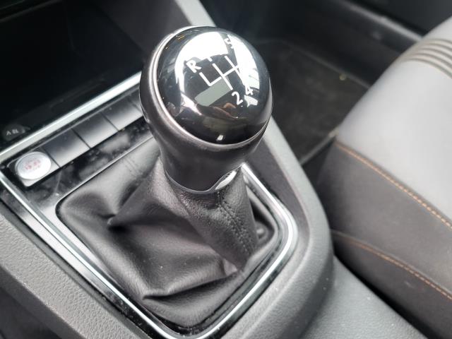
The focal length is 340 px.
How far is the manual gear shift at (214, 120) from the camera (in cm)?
14.9
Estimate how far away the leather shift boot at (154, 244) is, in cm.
21.8
